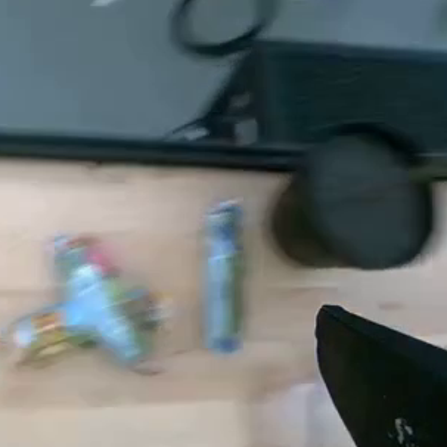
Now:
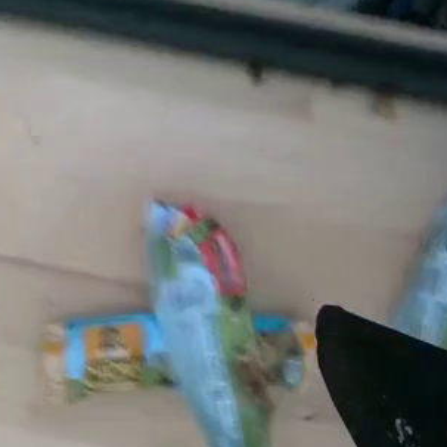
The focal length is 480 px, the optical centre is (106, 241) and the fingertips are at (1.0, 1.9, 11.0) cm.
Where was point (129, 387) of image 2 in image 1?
[62, 347]
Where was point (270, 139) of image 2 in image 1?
[111, 196]
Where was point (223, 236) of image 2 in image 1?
[98, 244]
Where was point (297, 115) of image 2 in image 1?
[121, 184]
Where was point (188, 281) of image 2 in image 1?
[83, 274]
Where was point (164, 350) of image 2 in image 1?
[79, 322]
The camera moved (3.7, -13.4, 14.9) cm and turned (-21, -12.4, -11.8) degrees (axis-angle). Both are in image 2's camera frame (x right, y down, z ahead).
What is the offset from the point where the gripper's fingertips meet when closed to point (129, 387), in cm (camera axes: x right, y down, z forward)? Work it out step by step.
Match in image 1: (62, 347)
Lens distortion: small
Corrected for the turn = (62, 347) rotated by (21, 12.4, 11.8) degrees = (164, 169)
Parallax in y = 169 - 387 = -218 px
Pixels from centre = 169 - 241 = -72 px
Depth = (focal length * move down - pixels from centre * move ahead) / parallax = (480 * (-13.4) - (-72) * 14.9) / (-218) = (-6432 - (-1072.8)) / (-218) = -5359.2 / (-218) = 24.6 cm
Right of the camera = (x - centre x) * depth / focal length = (129 - 106) * 24.6 / 480 = 1.2 cm
Down from the camera = (y - centre y) * depth / focal length = (387 - 241) * 24.6 / 480 = 7.5 cm
From the fingertips = (right, down, depth) - fingertips = (1.2, 7.5, 24.6) - (1.0, 1.9, 11.0) = (0.2, 5.6, 13.6) cm
Would the fingertips close on that exact spot? no
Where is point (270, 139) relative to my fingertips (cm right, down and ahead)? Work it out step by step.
Match in image 1: (111, 196)
Lens distortion: small
Corrected for the turn = (111, 196) rotated by (21, 12.4, 11.8) degrees = (254, 14)
Parallax in y = 14 - 139 = -125 px
Pixels from centre = 14 - 241 = -227 px
Depth = (focal length * move down - pixels from centre * move ahead) / parallax = (480 * (-13.4) - (-227) * 14.9) / (-125) = (-6432 - (-3382.3)) / (-125) = -3049.7 / (-125) = 24.4 cm
Right of the camera = (x - centre x) * depth / focal length = (270 - 106) * 24.4 / 480 = 8.3 cm
Down from the camera = (y - centre y) * depth / focal length = (139 - 241) * 24.4 / 480 = -5.2 cm
From the fingertips = (right, down, depth) - fingertips = (8.3, -5.2, 24.4) - (1.0, 1.9, 11.0) = (7.3, -7.1, 13.4) cm
Would the fingertips close on that exact spot? no
